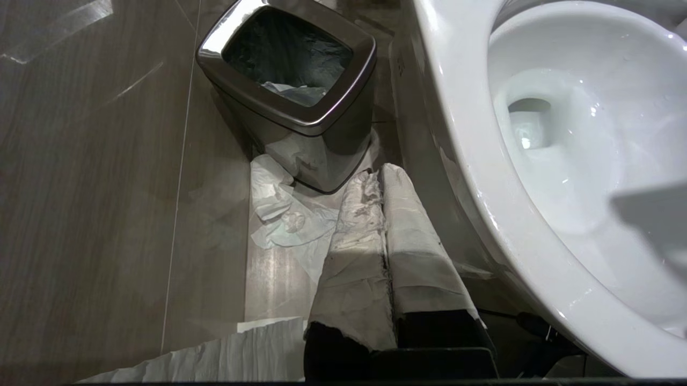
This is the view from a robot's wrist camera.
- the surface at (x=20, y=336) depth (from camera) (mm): 240
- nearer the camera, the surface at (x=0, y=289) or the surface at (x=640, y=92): surface at (x=0, y=289)
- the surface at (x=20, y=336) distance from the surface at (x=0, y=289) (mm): 38
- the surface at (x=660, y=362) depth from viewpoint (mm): 239
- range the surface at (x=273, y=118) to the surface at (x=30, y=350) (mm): 330
